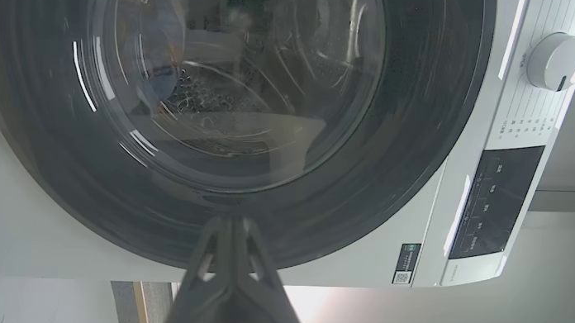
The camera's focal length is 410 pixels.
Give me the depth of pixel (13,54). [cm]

Roughly 36.2 centimetres.

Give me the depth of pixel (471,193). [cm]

Roughly 50.6 centimetres.

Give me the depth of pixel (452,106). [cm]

Roughly 41.5 centimetres.

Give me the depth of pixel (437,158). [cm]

Roughly 44.0 centimetres.

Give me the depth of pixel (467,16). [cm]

Roughly 40.0 centimetres.

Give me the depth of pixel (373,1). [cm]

Roughly 41.7 centimetres.

